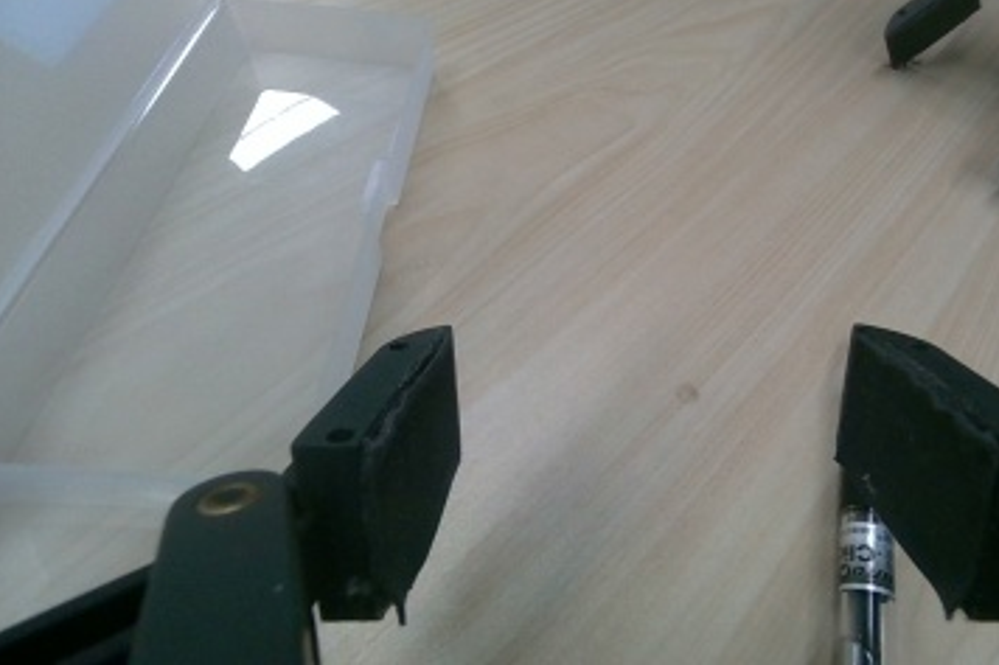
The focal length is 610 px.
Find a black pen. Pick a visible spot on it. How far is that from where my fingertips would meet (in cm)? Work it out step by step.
Where the fingertips would meet: at (641, 369), depth ≈ 11.4 cm
Black pen: at (862, 537), depth ≈ 14.2 cm
Ahead = object depth - fingertip depth = 14.2 - 11.4 = 2.8 cm
Right of the fingertips ≈ 5.4 cm
Down from the fingertips ≈ 4.1 cm
Distance = sqrt(ahead^2 + right^2 + down^2) = sqrt(2.8^2 + 5.4^2 + 4.1^2) = 7.3 cm
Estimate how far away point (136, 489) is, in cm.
13.7
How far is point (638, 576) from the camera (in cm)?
14.0
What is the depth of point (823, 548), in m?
0.15
